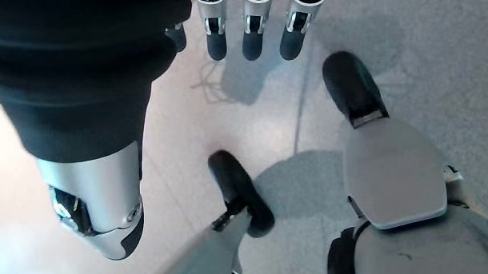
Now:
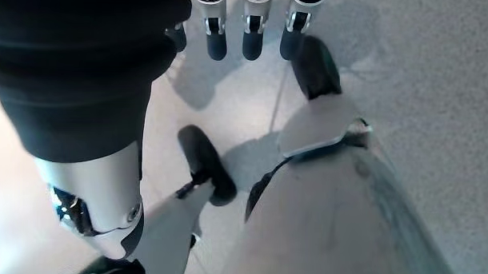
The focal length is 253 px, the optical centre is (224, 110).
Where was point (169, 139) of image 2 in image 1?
[199, 166]
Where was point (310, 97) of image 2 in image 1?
[351, 117]
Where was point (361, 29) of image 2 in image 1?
[397, 40]
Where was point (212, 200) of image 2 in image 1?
[249, 231]
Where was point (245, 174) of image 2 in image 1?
[281, 201]
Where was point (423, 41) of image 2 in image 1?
[468, 48]
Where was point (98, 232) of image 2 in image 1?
on the gripper
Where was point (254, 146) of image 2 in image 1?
[289, 170]
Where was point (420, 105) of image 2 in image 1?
[473, 116]
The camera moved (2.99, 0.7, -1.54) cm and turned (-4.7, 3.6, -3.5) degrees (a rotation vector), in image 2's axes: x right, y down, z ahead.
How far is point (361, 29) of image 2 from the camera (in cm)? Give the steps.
Same point in image 1: (397, 40)
Lens distortion: small
With the camera's turn undone = (397, 40) rotated by (4.7, -3.6, 3.5) degrees = (383, 31)
Shift in x = 383 - 361 = 22 px
Pixels from centre = 383 - 224 = 159 px
Depth = (focal length × move right - pixels from centre × move ahead) / shift = (253 × 2.99 - 159 × (-1.54)) / 22 = (756.47 - (-244.86)) / 22 = 1001.33 / 22 = 45.5 cm
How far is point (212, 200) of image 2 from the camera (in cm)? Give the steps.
Same point in image 1: (249, 231)
Lens distortion: small
With the camera's turn undone = (249, 231) rotated by (4.7, -3.6, 3.5) degrees = (226, 207)
Shift in x = 226 - 212 = 14 px
Pixels from centre = 226 - 224 = 2 px
Depth = (focal length × move right - pixels from centre × move ahead) / shift = (253 × 2.99 - 2 × (-1.54)) / 14 = (756.47 - (-3.08)) / 14 = 759.55 / 14 = 54.3 cm
